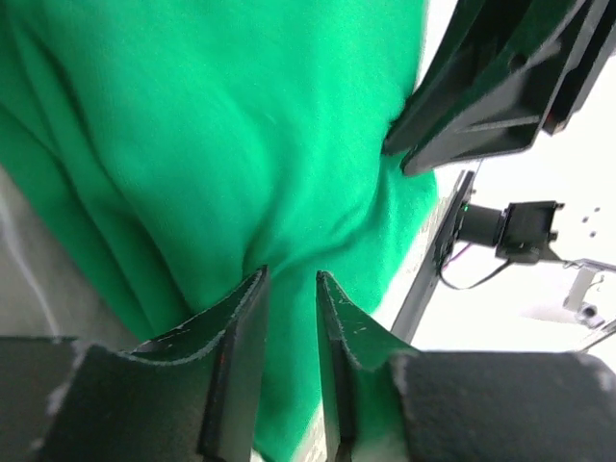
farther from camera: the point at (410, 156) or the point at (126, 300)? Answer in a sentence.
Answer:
Checking the point at (410, 156) against the point at (126, 300), the farther from the camera turns out to be the point at (410, 156).
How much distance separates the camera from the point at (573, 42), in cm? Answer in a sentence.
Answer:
From the lens, the point at (573, 42) is about 16.8 centimetres away.
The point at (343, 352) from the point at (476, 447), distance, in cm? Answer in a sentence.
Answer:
A string stretched from the point at (343, 352) to the point at (476, 447) would measure 4.5 centimetres.
